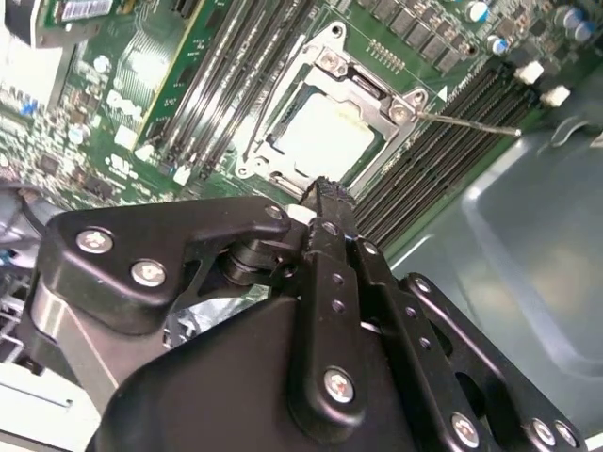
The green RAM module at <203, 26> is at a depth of 16.5 cm.
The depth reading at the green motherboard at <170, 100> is 18.8 cm.
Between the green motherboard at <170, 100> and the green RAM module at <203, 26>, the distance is 4.1 cm.
